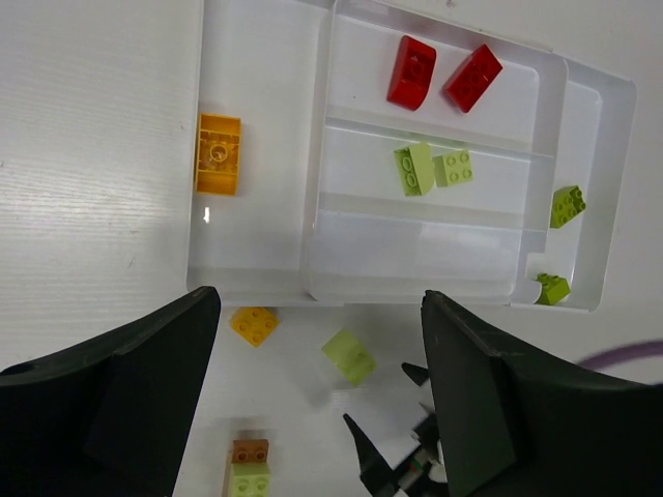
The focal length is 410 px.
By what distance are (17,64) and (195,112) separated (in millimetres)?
132

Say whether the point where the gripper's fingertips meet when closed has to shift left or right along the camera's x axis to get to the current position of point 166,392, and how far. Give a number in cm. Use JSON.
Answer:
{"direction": "left", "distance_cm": 3.7}

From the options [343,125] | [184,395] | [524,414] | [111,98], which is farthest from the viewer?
[343,125]

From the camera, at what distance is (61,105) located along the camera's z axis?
0.307m

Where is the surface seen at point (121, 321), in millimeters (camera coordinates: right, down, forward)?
(-175, 58, 338)

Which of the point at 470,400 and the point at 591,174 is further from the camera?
the point at 591,174

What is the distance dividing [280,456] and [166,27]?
39.8cm

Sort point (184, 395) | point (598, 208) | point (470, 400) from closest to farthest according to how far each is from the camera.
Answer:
point (470, 400), point (184, 395), point (598, 208)

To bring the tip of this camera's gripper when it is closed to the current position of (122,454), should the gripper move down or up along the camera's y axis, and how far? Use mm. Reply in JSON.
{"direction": "down", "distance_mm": 26}

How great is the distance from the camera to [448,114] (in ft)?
1.367

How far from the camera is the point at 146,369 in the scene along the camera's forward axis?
9.5 centimetres

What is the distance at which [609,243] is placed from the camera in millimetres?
466

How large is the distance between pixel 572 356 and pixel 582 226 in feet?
0.554

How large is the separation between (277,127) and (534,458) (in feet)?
1.113

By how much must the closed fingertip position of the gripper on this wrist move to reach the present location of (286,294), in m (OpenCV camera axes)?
(-0.036, 0.023, 0.230)

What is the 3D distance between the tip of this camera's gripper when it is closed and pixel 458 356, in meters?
0.062

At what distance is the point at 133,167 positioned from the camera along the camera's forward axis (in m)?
0.328

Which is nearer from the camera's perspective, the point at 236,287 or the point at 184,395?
the point at 184,395

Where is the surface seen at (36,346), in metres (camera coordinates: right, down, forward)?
(-0.234, 0.075, 0.319)

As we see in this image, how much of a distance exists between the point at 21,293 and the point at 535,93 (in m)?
0.532

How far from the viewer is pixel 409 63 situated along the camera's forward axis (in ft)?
1.233

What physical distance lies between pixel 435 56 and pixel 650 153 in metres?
0.358

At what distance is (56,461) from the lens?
2.65 inches

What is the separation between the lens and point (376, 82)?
0.386 m

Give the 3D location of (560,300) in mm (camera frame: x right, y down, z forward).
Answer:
(283, 60, 499)

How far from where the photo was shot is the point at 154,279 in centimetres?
34.3

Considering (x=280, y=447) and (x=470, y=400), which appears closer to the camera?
(x=470, y=400)
